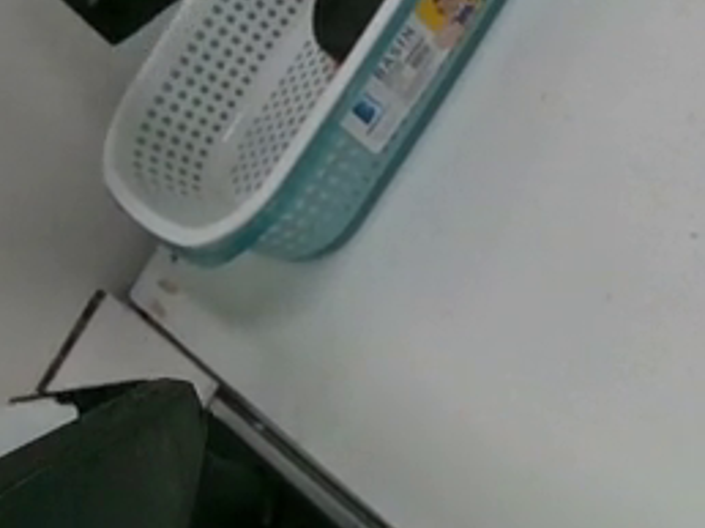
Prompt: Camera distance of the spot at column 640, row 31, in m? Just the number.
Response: 0.619

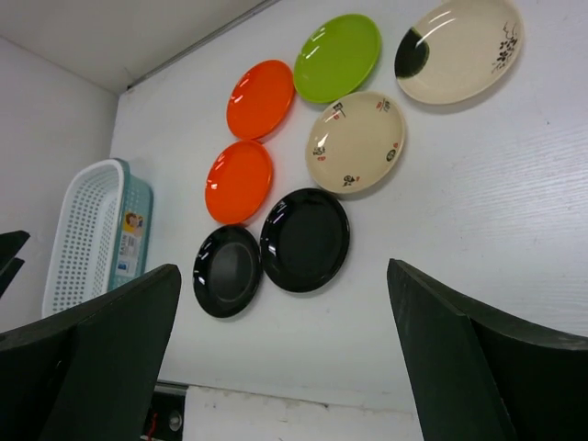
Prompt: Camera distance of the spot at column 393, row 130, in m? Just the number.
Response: 0.479

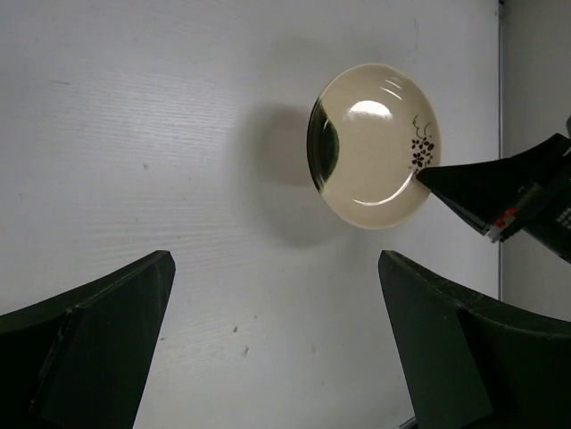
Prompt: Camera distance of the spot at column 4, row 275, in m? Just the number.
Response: 0.236

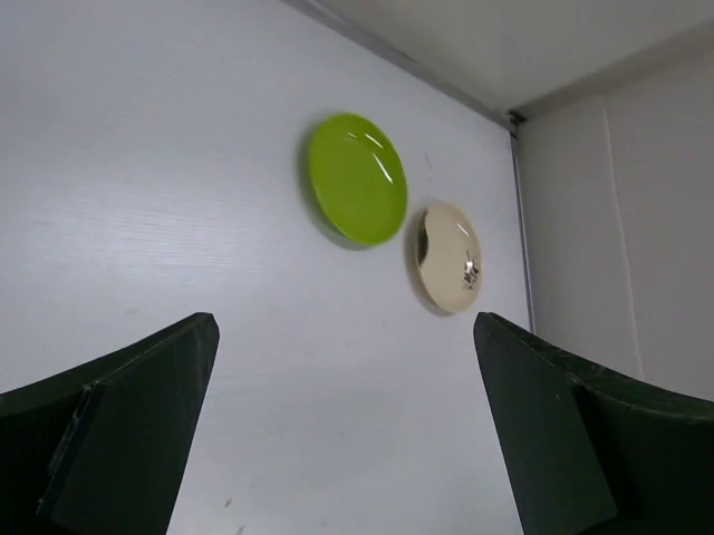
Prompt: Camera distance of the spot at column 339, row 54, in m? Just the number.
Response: 0.501

